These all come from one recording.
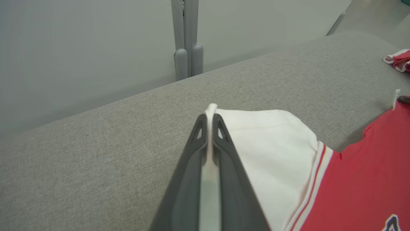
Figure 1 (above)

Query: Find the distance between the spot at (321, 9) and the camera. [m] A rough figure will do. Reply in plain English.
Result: Depth: 0.67 m.
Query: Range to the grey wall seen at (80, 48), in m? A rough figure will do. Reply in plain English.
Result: The camera is 0.35 m from the grey wall seen at (80, 48).
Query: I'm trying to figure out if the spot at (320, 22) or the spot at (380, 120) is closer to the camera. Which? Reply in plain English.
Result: The spot at (380, 120), it seems.
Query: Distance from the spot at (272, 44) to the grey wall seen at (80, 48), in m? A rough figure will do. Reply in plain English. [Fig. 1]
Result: 0.71 m
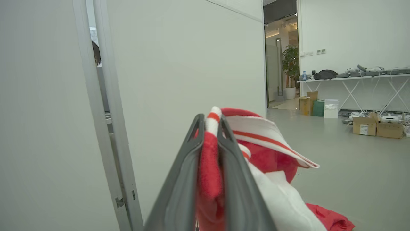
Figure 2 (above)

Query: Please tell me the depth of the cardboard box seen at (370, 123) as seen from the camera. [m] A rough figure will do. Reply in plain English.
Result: I'd estimate 1.94 m.
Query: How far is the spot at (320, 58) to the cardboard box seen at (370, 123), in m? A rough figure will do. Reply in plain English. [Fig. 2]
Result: That's roughly 1.58 m.
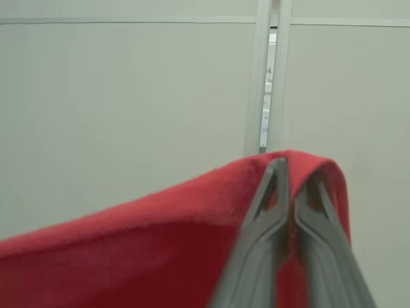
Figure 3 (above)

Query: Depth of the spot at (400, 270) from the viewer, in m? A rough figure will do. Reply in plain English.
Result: About 0.63 m from the camera.
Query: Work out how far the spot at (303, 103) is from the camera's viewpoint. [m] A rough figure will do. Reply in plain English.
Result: Depth: 0.73 m.
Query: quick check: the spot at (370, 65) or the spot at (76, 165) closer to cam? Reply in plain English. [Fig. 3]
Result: The spot at (370, 65) is closer to the camera.
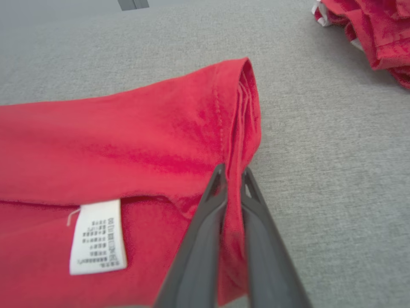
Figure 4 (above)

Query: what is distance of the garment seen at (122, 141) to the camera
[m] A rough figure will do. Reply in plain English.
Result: 0.14 m, roughly.
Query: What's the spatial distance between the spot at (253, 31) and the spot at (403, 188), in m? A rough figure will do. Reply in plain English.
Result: 0.20 m or so.
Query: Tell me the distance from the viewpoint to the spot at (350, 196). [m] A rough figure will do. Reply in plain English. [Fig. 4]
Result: I'd estimate 0.12 m.
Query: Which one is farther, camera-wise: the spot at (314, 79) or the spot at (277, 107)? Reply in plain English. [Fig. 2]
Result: The spot at (277, 107) lies farther out.
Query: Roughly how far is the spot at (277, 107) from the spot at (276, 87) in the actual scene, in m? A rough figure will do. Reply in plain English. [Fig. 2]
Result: Around 0.58 m.
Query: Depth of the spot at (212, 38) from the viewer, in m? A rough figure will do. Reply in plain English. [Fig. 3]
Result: Somewhere near 0.75 m.
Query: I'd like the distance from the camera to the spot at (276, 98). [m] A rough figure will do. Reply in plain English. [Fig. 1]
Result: The spot at (276, 98) sits about 0.23 m away.
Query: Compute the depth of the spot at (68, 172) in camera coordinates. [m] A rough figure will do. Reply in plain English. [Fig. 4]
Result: The depth is 0.14 m.
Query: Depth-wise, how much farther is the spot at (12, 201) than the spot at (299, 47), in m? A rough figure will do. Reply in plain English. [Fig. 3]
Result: Approximately 0.14 m.
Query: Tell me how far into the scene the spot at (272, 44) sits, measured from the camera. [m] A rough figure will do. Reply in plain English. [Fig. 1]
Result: That's 0.70 m.
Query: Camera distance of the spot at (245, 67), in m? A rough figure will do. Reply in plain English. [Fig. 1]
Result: 0.28 m, roughly.
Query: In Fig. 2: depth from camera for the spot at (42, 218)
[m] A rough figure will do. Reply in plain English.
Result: Somewhere near 0.37 m.
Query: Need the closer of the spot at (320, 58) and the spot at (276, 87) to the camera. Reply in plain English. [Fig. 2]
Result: It's the spot at (320, 58).
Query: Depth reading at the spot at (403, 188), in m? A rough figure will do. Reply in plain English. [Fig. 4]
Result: The camera is 0.11 m from the spot at (403, 188).
